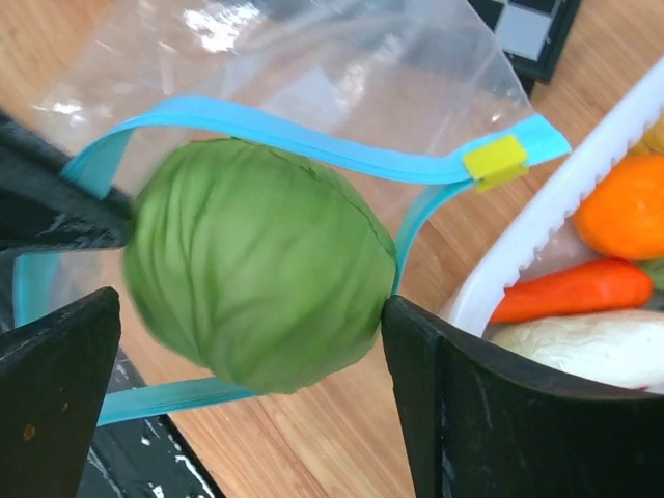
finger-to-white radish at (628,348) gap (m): 0.283
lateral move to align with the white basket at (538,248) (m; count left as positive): -0.140
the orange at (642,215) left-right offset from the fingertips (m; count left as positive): -0.251
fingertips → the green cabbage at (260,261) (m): 0.033
